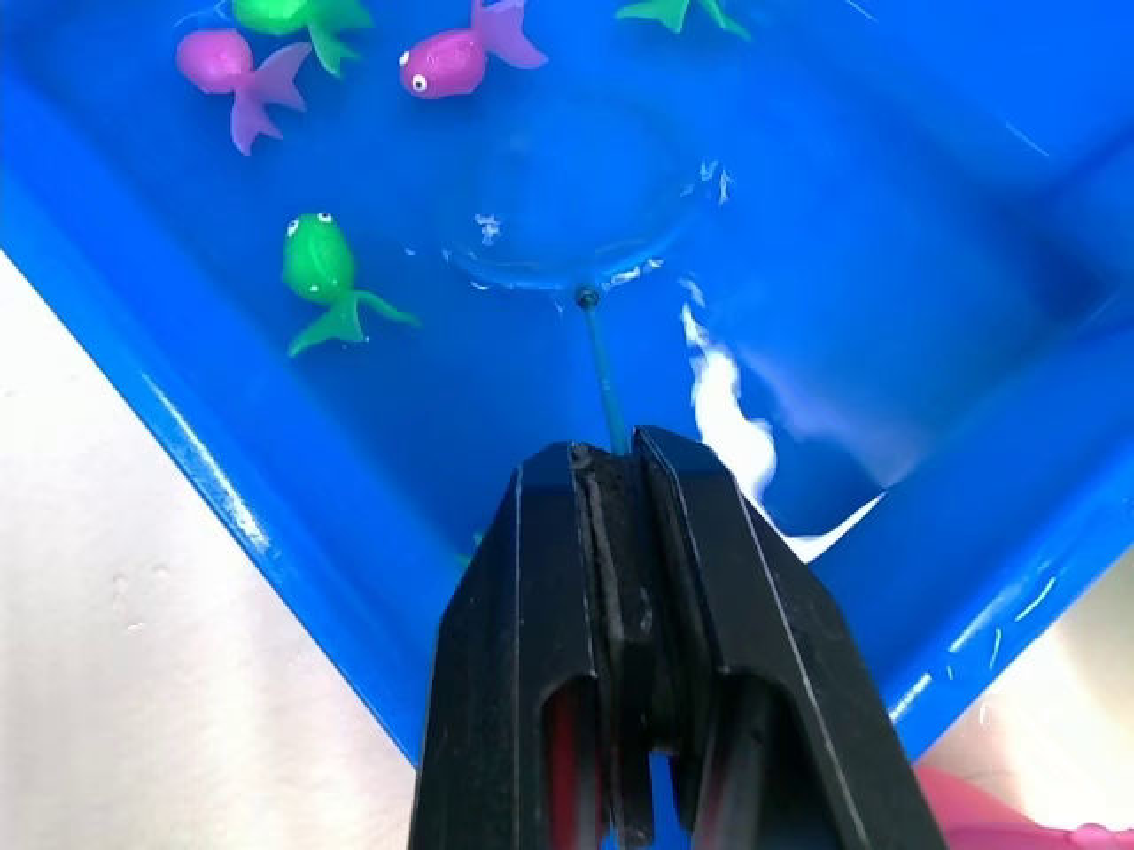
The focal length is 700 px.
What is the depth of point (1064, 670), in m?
0.163
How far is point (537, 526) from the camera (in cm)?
6.8
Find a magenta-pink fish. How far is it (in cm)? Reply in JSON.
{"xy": [215, 57], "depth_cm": 16.7}
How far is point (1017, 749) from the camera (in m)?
0.161
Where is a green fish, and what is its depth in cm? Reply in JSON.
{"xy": [316, 252], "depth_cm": 15.1}
